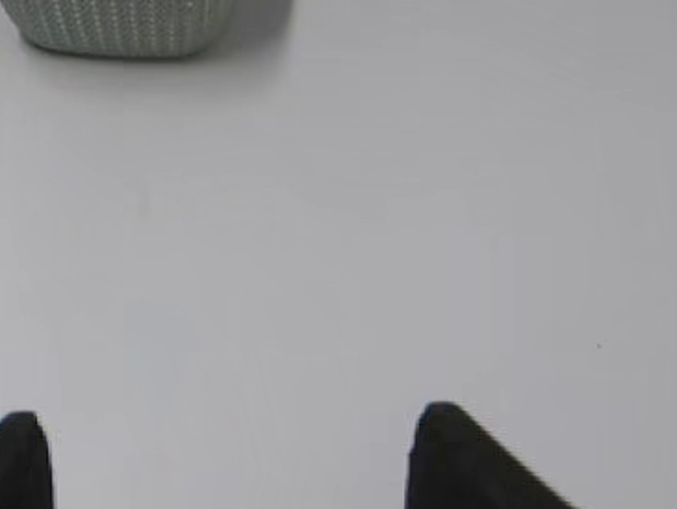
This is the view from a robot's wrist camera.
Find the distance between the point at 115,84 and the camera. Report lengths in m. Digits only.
0.496
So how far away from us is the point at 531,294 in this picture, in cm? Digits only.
42.6
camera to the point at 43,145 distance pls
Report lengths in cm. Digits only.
46.1
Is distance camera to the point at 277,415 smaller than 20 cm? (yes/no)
No.
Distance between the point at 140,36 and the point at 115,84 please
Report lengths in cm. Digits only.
2.9
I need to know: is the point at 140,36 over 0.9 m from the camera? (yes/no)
No.
